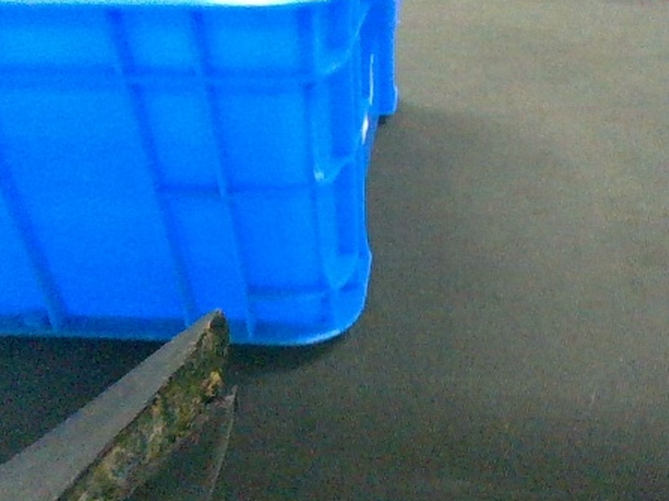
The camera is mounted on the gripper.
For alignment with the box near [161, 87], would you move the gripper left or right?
left

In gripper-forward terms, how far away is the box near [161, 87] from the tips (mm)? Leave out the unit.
131

